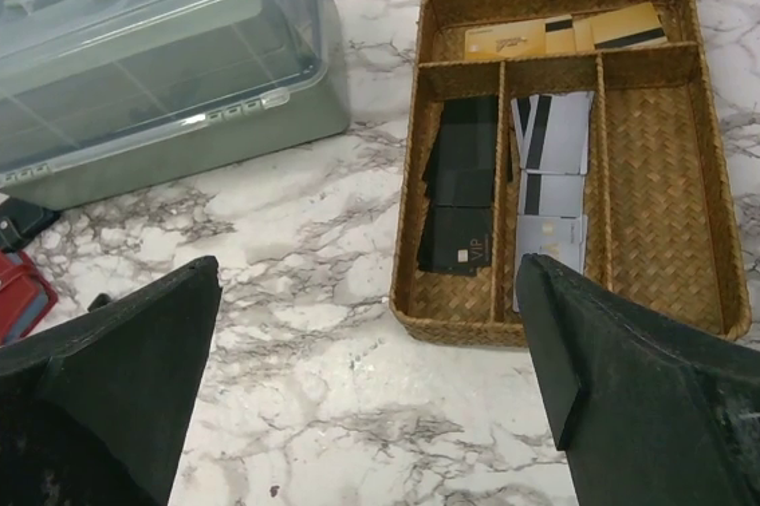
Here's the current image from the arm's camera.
Which side of the frame, right or left, is free of the visible credit cards @ (551, 135)? left
To look directly at the woven tray @ (656, 182), should a person sharing the camera's viewpoint turn left or right? right
On which side of the visible credit cards @ (551, 135), right or left as the camera sees it, should a brace go so it doesn't tip when the gripper pulls it sideways? left
